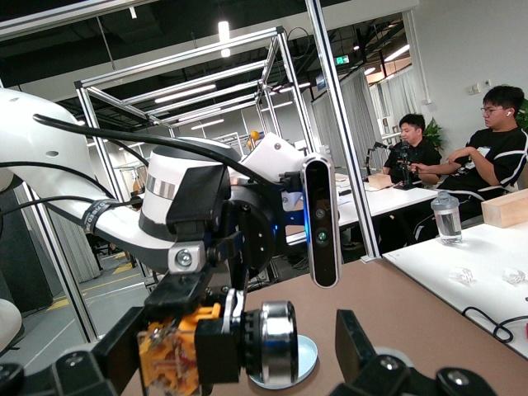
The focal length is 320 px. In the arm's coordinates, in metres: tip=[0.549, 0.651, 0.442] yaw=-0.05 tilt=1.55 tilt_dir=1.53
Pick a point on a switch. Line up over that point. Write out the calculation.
Switch: pixel (248, 341)
Going straight down, the gripper lands at: (245, 315)
Offset right in the image ≈ 0.001 m
Offset up in the image ≈ -0.014 m
Image right, in the arm's axes = (cos(yaw), sin(yaw)) = (cos(-0.05), sin(-0.05)) = (0.999, -0.050)
Image up, in the arm's axes = (-sin(yaw), cos(yaw)) = (0.050, 0.999)
Move = offset right × image right + offset up × image up = 0.001 × (0.999, -0.050) + (-0.014) × (0.050, 0.999) = (0.000, -0.014) m
New position = tip + move = (0.549, 0.651) + (0.000, -0.014) = (0.549, 0.637) m
Length of the move = √(0.000² + (-0.014)²) = 0.014 m
Lined up to begin with (within 0.02 m)? 0.014 < 0.02, so yes
